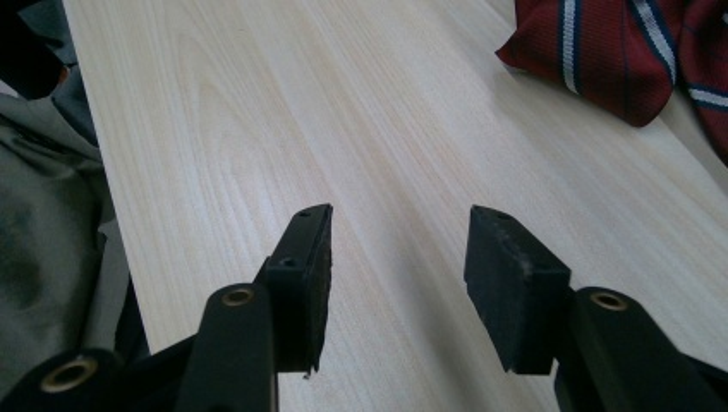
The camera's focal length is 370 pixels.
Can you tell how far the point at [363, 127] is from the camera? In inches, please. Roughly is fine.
Approximately 7in.
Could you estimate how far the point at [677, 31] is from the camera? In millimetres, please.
Approximately 137mm.
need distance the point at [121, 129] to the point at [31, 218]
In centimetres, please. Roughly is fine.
Approximately 11cm.
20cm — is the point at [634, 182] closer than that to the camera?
Yep.
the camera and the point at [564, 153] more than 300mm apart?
Nope.
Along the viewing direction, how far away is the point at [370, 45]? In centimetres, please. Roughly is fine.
Approximately 19cm.
